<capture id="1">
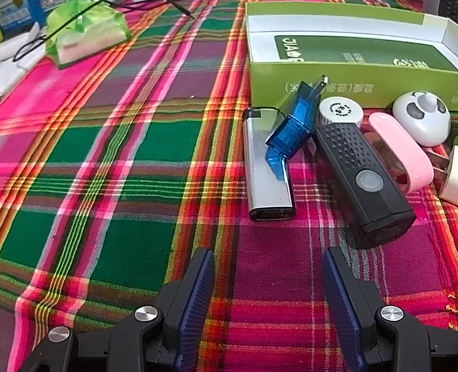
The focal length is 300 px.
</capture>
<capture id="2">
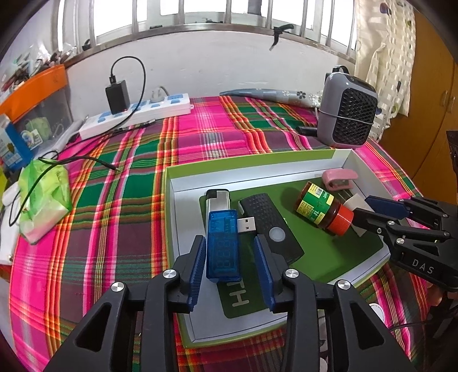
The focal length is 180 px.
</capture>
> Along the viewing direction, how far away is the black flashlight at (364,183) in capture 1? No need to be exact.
approx. 12 cm
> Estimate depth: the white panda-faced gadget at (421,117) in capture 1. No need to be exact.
approx. 16 cm
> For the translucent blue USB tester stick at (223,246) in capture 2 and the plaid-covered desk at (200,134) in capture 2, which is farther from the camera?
the plaid-covered desk
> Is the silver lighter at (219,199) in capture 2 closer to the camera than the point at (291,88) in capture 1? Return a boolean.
true
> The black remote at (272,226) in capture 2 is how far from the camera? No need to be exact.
approx. 13 cm
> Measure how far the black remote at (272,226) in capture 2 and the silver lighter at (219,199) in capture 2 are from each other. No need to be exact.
approx. 6 cm
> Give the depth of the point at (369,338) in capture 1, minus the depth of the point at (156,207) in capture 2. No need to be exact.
-10 cm
